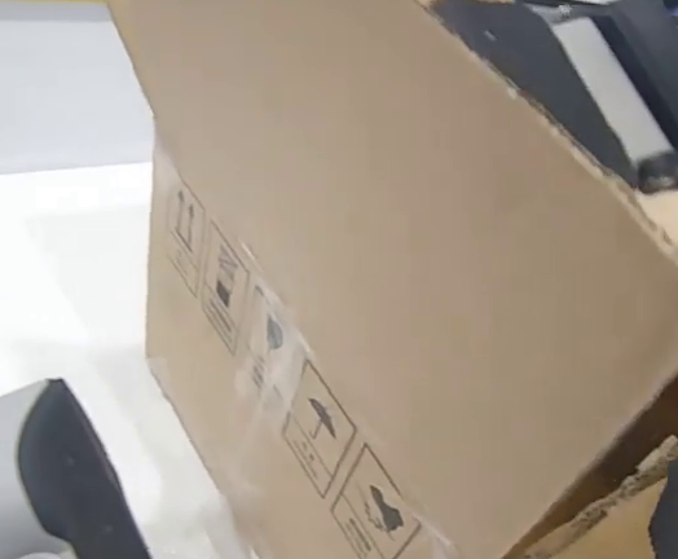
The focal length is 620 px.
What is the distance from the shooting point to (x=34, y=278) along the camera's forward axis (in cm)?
41.9

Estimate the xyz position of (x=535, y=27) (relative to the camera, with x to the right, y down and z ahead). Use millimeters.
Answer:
(43, -55, 145)

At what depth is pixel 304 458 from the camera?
0.234 metres

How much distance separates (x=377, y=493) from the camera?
194 millimetres

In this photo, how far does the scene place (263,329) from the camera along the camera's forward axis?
0.781 feet

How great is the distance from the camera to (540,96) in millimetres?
136

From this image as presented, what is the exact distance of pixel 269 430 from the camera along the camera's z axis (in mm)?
256

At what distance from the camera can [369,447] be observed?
191mm

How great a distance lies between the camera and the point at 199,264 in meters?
0.277

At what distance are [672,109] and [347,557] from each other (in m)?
0.180

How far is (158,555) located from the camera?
299mm

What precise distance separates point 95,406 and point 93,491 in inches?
10.95

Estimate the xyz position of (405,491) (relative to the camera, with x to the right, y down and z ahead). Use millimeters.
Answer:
(20, 63, 179)

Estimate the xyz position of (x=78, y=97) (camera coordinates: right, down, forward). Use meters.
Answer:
(-0.677, -0.467, 1.748)

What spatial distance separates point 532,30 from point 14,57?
1.946 m
